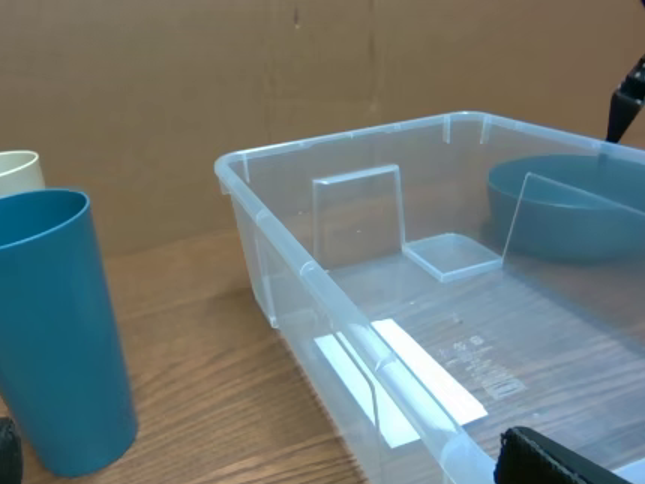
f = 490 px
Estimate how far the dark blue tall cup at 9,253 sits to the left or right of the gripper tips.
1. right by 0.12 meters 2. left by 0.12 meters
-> 2
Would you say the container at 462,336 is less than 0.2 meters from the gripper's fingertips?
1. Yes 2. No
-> 2
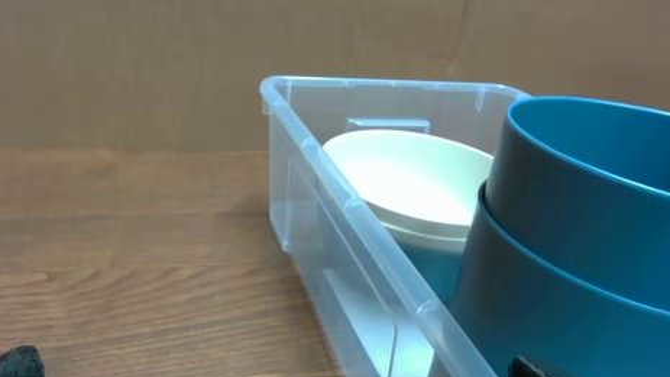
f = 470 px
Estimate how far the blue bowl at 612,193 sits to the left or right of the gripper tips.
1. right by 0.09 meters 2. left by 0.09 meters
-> 1
